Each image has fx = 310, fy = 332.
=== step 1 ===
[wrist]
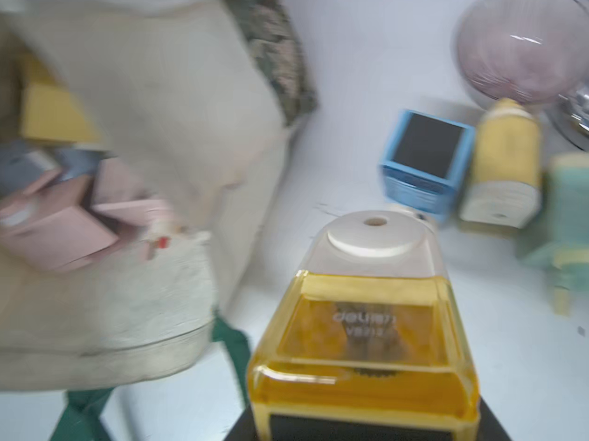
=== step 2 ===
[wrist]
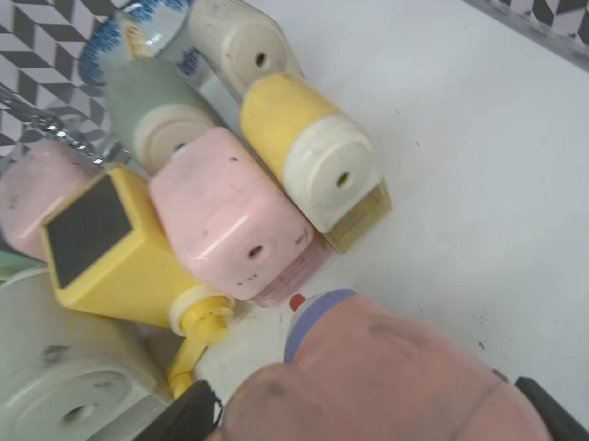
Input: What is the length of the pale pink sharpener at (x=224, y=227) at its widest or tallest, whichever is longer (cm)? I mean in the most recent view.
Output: About 10 centimetres.
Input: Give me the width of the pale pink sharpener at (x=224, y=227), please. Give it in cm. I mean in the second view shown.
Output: About 5 centimetres.
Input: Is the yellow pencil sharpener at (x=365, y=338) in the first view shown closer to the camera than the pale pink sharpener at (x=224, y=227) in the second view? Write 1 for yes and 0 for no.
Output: 1
